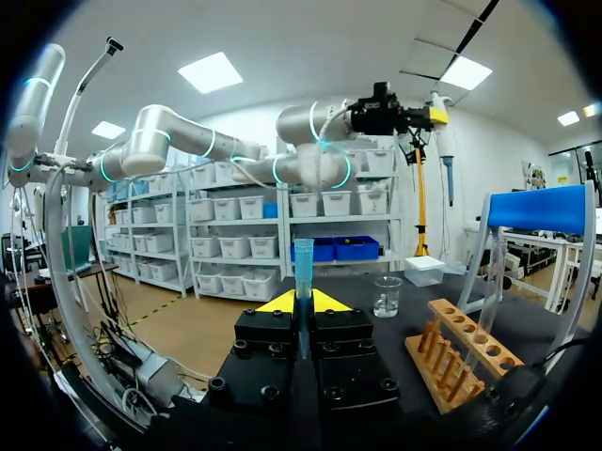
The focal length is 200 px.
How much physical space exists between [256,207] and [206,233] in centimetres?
108.8

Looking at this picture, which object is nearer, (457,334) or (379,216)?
(457,334)

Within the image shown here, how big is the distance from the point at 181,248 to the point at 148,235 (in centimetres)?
65.2

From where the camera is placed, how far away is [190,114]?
236.0 centimetres

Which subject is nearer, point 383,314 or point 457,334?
point 457,334

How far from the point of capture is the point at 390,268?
2092mm

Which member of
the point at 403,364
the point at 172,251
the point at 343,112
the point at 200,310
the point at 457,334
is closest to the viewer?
the point at 457,334

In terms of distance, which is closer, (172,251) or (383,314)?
(383,314)

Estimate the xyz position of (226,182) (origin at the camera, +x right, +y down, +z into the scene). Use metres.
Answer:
(-0.854, -0.401, 2.015)

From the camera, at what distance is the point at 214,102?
224.0cm

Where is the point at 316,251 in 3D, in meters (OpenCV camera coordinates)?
(0.107, 0.294, 1.824)

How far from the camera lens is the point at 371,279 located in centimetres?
64.4

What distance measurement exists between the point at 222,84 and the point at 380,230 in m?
2.649

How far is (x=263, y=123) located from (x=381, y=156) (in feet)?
5.270

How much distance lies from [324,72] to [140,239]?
3338 millimetres

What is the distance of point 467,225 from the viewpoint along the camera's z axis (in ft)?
6.029

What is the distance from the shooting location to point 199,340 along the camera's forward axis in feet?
4.110

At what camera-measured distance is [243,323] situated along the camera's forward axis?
77 mm

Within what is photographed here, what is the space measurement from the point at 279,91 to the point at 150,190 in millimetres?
2242

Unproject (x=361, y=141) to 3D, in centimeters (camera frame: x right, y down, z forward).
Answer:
(71.5, -98.6, 229.7)

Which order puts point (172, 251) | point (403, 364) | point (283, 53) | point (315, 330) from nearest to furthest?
point (315, 330) < point (403, 364) < point (283, 53) < point (172, 251)

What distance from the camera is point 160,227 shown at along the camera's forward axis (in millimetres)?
2544

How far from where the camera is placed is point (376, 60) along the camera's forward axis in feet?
5.002
